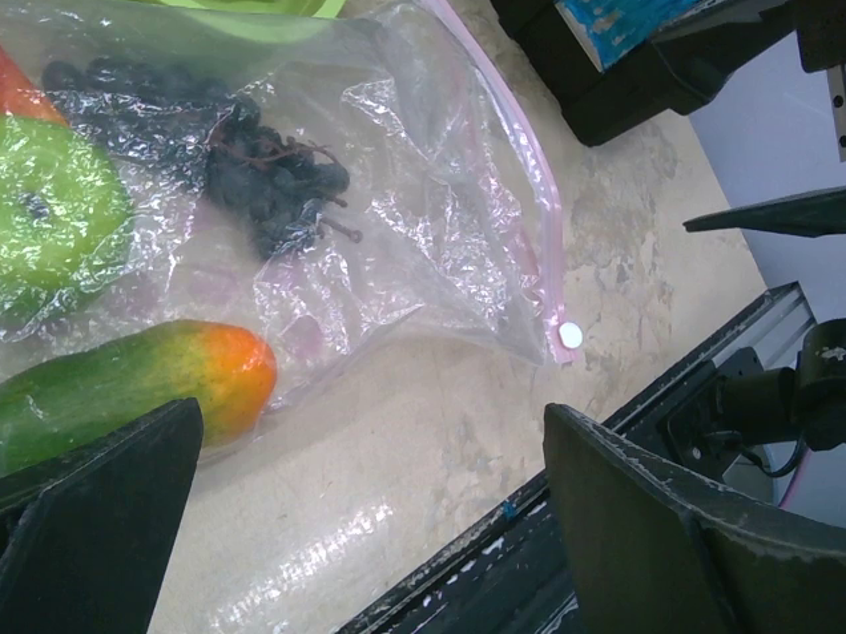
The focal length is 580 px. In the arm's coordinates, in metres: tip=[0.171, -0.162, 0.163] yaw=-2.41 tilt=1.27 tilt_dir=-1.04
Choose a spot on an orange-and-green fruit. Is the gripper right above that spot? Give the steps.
Orange-and-green fruit: at (83, 394)
Going straight down, the gripper lands at: (204, 469)
Error right in the image ~ -0.060 m
Error up in the image ~ 0.017 m
Image right, in the arm's axes = (cos(yaw), sin(yaw)) = (cos(-2.41), sin(-2.41)) = (-0.744, -0.668)
Image up, in the arm's axes = (-sin(yaw), cos(yaw)) = (0.668, -0.744)
Move = error right * image right + error up * image up = -0.060 * (-0.744, -0.668) + 0.017 * (0.668, -0.744) = (0.056, 0.027) m
New position = tip + move = (0.171, -0.162) + (0.056, 0.027) = (0.227, -0.135) m
Distance to move = sqrt(0.056**2 + 0.027**2) = 0.062 m
Lined up (within 0.02 m)? 0.062 >= 0.02, so no
